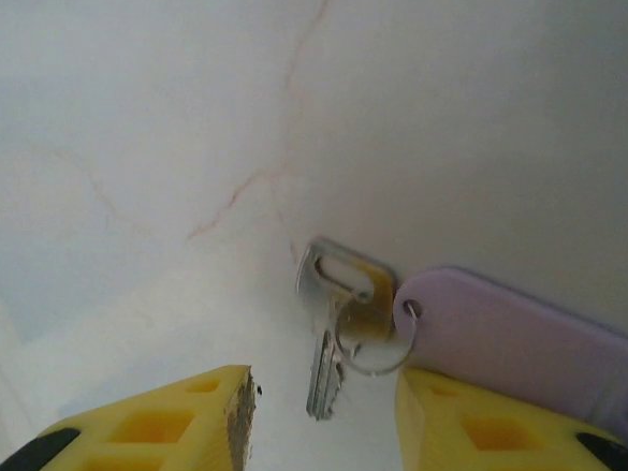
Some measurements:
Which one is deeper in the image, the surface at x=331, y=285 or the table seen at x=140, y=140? the table seen at x=140, y=140
